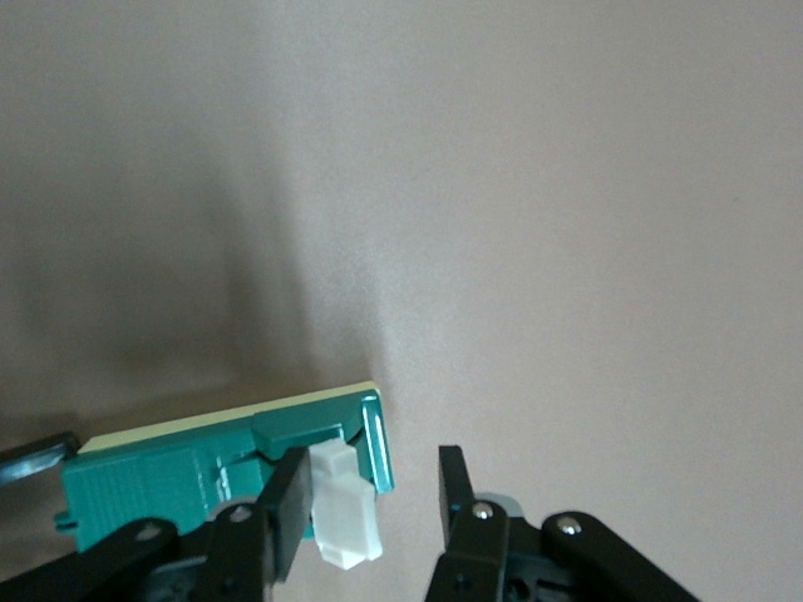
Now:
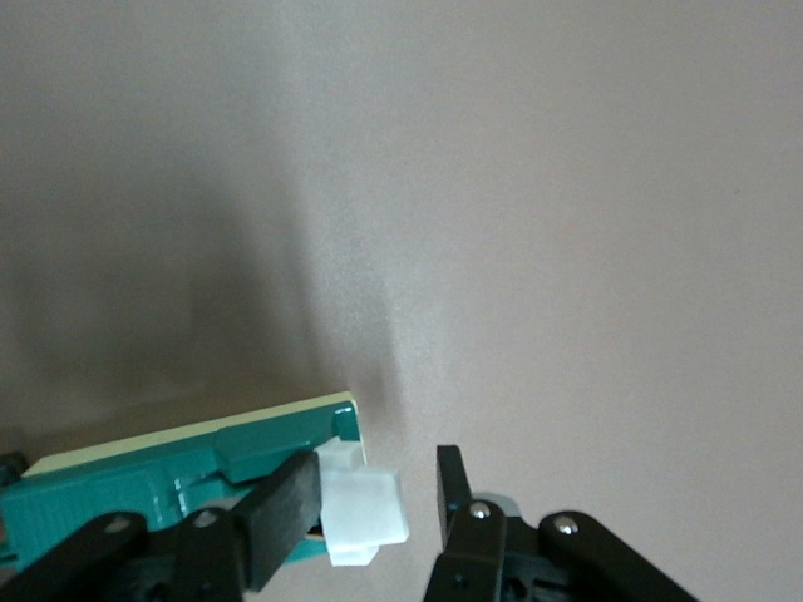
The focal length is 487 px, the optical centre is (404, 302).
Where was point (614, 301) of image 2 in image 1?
[619, 301]
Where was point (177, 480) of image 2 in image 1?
[218, 459]
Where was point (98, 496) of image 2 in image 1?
[148, 471]
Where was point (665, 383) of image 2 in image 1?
[666, 378]
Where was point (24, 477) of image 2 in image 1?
[80, 453]
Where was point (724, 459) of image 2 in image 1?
[721, 451]
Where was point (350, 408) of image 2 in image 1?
[375, 396]
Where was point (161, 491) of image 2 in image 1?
[204, 468]
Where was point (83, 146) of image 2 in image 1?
[133, 151]
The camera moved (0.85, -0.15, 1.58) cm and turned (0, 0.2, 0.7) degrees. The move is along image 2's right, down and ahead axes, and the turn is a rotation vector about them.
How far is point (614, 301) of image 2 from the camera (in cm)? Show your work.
In image 1: (619, 301)
Lens distortion: small
Without the rotation = (619, 301) rotated by (0, -0.2, -0.7) degrees = (617, 298)
Disparity in x = 617 − 614 = 3 px, too small to triangulate
Depth by eye ≈ 23.8 cm
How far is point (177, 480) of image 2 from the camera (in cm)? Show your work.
In image 1: (218, 459)
Lens distortion: small
Without the rotation = (218, 459) rotated by (0, -0.2, -0.7) degrees = (218, 461)
Disparity in x = 218 − 177 = 41 px
Pixels from centre = 218 − 404 = -186 px
Depth = (focal length × move right − pixels from centre × move ahead) / disparity = (487 × 0.85 − (-186) × 1.58) / 41 = (413.95 − (-293.88)) / 41 = 707.83 / 41 = 17.3 cm
